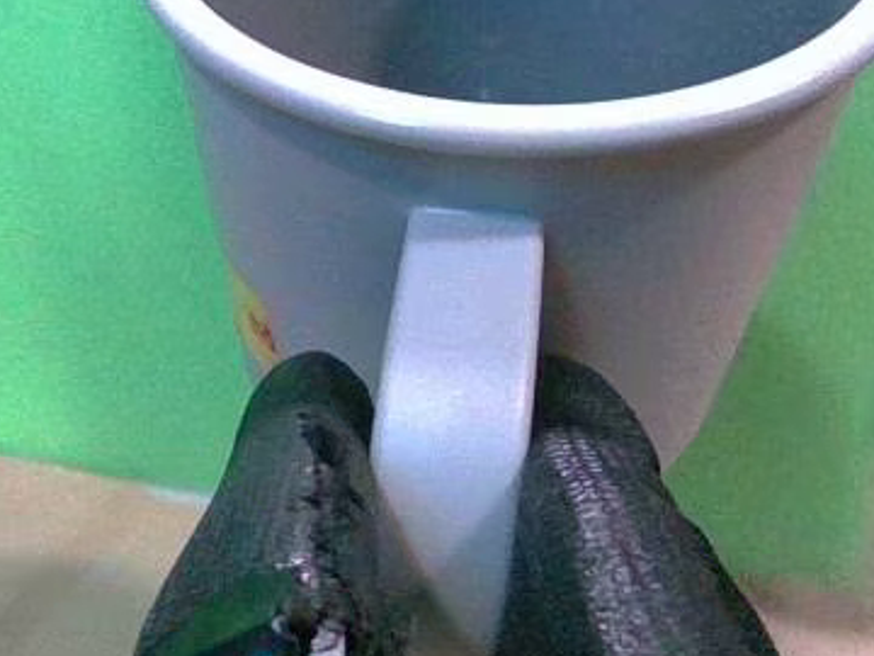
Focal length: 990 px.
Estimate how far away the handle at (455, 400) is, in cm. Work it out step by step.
Physical span ≈ 3.1 cm
Opposite edges: (430, 589), (481, 213)
Span in pixels = √((481 − 430)² + (589 − 213)²) = 379 px
Distance = focal length × physical span / span in pixels = 990 × 3.1 / 379 = 8.1 cm
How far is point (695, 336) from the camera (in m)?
0.106
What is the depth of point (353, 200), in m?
0.090
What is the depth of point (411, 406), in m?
0.074
